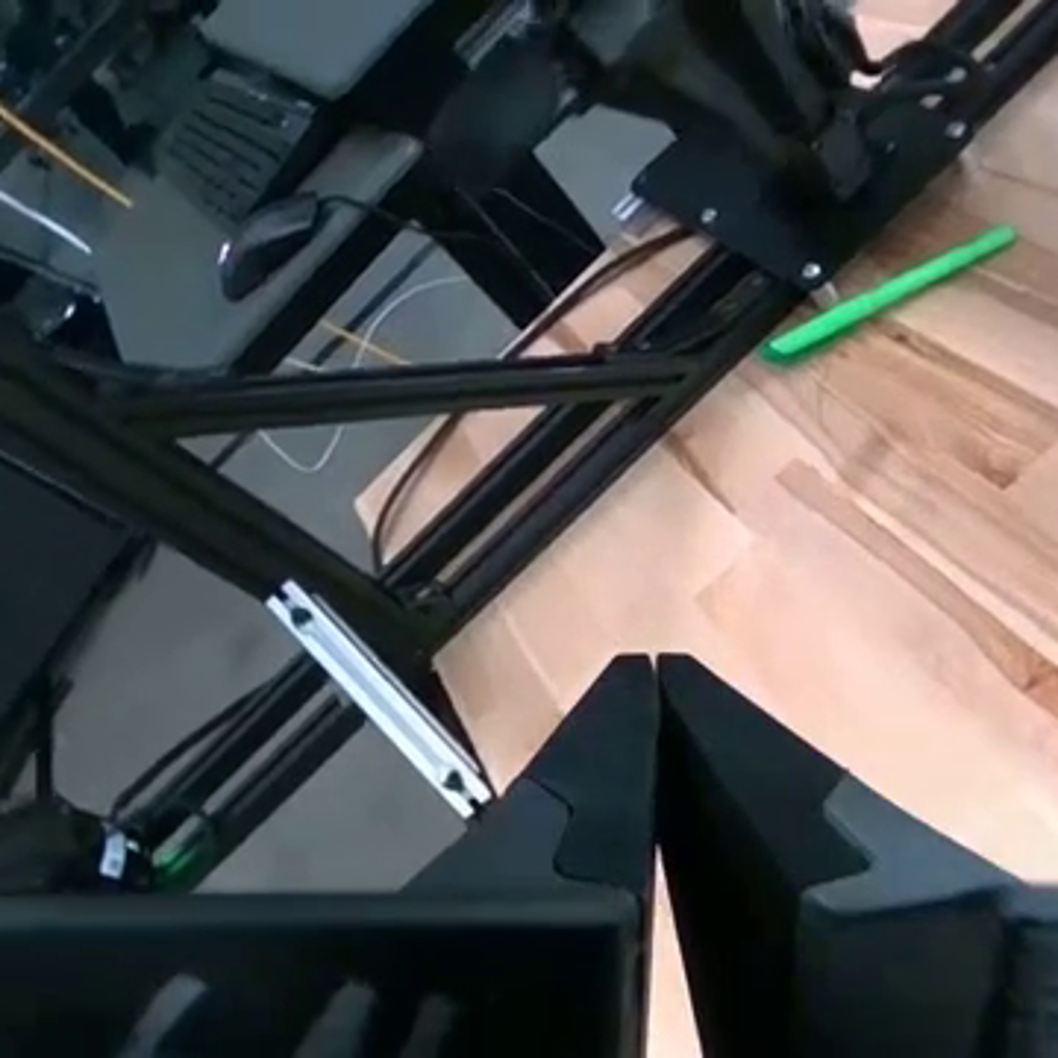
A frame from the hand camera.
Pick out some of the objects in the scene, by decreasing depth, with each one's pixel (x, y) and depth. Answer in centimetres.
1. black keyboard: [242, 142]; 103.1 cm
2. black computer mouse: [268, 236]; 85.0 cm
3. green marker: [792, 345]; 51.4 cm

